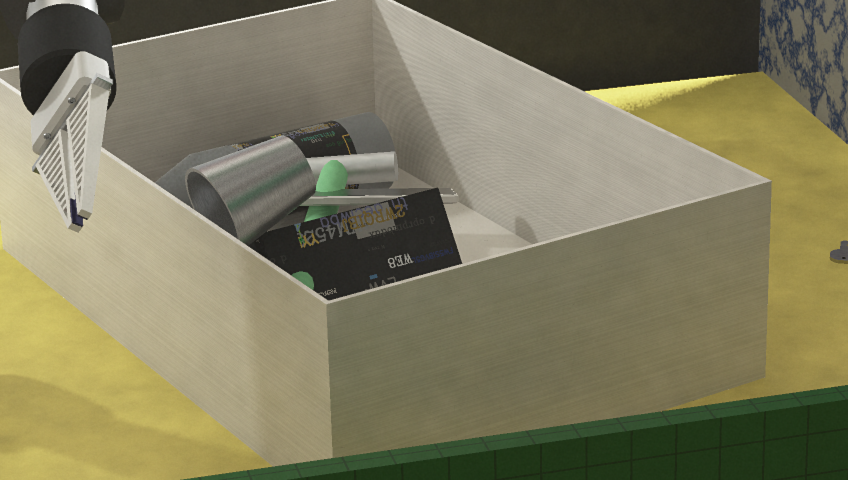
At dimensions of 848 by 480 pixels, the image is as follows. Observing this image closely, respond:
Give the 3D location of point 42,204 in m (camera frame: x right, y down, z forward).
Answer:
(-0.331, -0.031, 2.218)

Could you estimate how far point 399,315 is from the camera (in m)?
1.830

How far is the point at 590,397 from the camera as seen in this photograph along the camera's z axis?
1.956 meters

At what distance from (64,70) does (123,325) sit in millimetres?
388

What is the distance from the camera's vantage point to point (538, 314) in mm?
1900

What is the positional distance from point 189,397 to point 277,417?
155mm

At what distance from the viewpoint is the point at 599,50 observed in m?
2.714

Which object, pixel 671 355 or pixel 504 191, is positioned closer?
pixel 671 355

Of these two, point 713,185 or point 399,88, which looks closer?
point 713,185

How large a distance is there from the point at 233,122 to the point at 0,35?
28.9cm

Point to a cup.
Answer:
(251, 187)

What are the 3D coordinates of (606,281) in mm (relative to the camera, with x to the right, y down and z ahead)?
(138, 31, 1926)

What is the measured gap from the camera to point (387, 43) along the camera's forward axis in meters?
2.445

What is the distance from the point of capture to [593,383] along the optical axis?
1953 mm

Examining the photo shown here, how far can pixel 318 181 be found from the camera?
2260mm

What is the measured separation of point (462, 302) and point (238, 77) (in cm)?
61.1

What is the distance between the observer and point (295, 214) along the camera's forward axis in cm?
237.9

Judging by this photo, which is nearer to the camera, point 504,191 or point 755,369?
point 755,369
